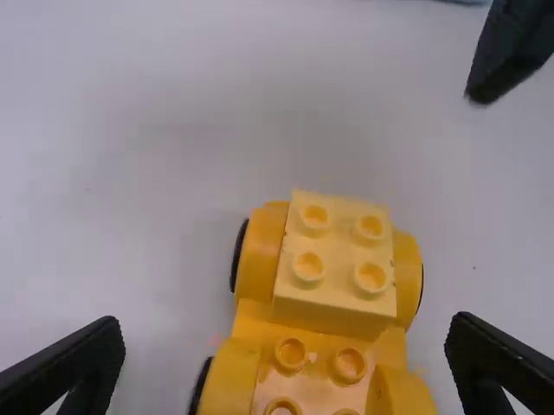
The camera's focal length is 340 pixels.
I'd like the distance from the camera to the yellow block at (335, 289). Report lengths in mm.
Approx. 87 millimetres
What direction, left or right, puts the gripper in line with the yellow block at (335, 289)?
Right
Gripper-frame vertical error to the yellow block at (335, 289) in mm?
16 millimetres up
